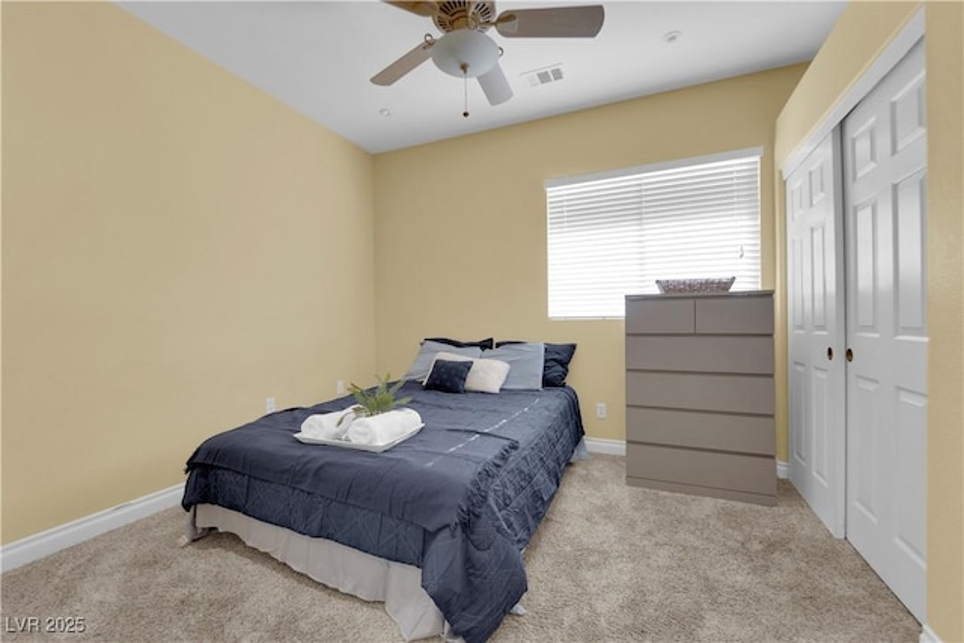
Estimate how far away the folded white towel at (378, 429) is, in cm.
175.7
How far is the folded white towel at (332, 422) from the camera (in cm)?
186.5
